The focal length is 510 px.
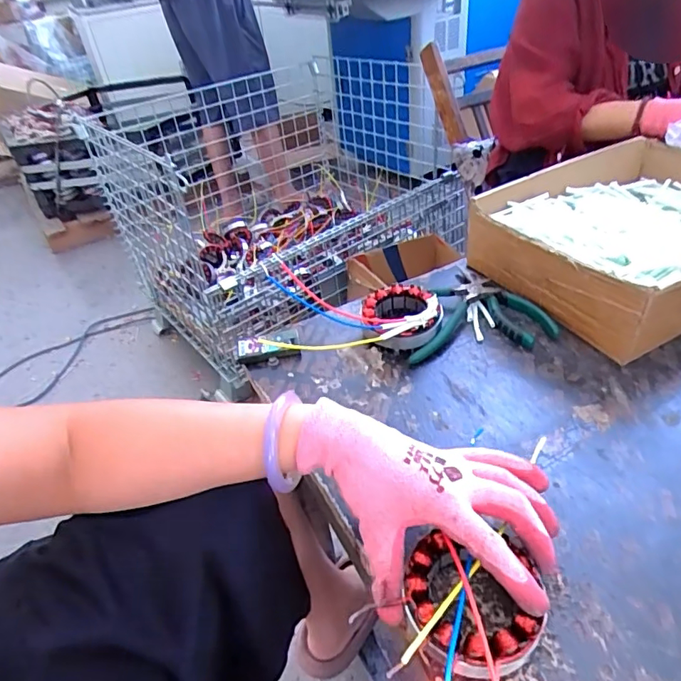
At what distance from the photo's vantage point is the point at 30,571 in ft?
1.27

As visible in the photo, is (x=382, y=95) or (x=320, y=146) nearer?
(x=382, y=95)

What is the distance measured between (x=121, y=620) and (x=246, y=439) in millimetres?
157

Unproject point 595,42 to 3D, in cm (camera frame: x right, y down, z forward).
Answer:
(45.0, -52.6, 89.5)

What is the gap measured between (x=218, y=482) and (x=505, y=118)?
1012 mm

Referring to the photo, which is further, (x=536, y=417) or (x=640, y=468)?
(x=536, y=417)

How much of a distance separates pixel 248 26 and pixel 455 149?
1018 millimetres

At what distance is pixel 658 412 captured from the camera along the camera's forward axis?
17.73 inches

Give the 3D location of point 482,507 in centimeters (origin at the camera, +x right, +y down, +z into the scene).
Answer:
(9.1, 10.7, 32.4)

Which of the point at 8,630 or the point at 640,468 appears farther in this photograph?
the point at 640,468

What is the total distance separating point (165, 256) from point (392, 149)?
74.9cm

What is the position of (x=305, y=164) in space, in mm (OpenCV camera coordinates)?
(-126, -643, 1847)

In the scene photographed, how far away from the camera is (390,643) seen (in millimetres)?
695

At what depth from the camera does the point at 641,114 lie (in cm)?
80.1

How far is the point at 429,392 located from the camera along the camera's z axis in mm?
490

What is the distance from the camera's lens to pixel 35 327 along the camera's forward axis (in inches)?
67.64

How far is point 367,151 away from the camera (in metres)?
1.61

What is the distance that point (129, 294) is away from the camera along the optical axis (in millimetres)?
1787

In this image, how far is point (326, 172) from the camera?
185.0 centimetres

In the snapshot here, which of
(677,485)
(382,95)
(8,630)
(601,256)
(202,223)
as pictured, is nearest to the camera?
(8,630)

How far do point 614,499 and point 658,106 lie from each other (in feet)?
2.27

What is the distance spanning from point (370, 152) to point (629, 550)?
146.3 centimetres

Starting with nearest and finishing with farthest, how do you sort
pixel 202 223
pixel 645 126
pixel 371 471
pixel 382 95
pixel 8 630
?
pixel 371 471, pixel 8 630, pixel 645 126, pixel 382 95, pixel 202 223
